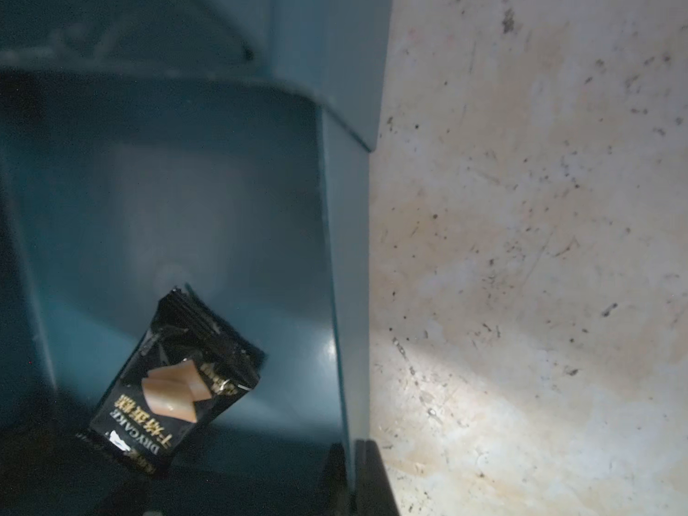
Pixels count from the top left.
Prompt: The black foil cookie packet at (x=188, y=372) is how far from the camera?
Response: I'd estimate 5.3 inches.

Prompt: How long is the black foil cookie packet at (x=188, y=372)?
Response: close to 3.0 inches

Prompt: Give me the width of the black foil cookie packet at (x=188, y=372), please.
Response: That'd be about 1.8 inches.

